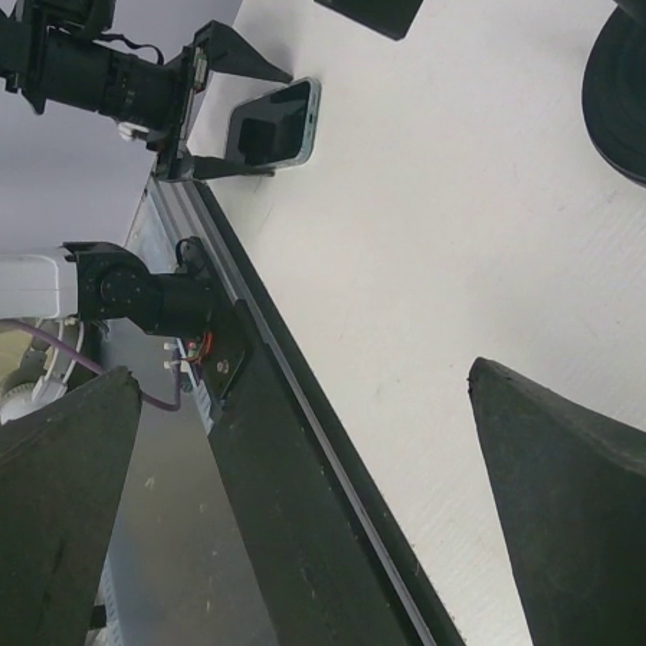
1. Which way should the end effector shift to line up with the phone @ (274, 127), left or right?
For the phone @ (274, 127), it's left.
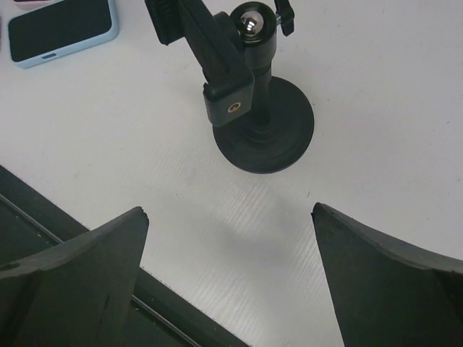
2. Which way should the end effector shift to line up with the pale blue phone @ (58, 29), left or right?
For the pale blue phone @ (58, 29), it's left.
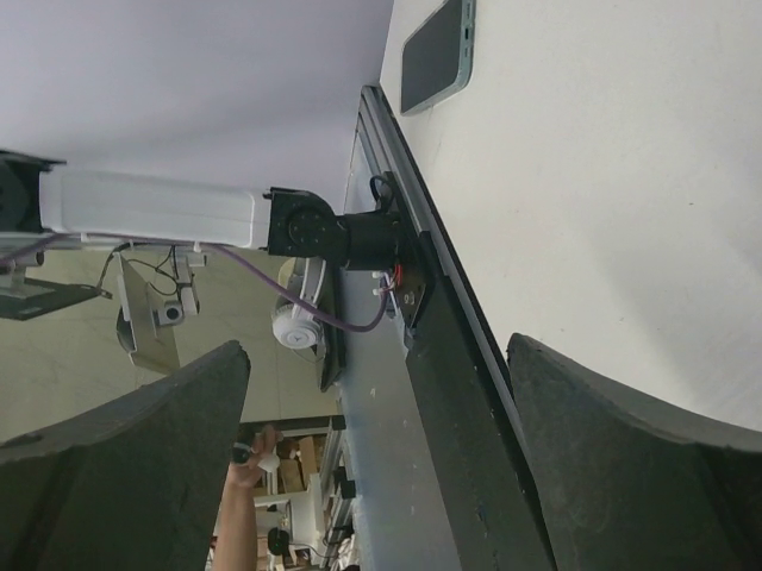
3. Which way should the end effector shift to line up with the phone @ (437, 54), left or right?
For the phone @ (437, 54), it's right.
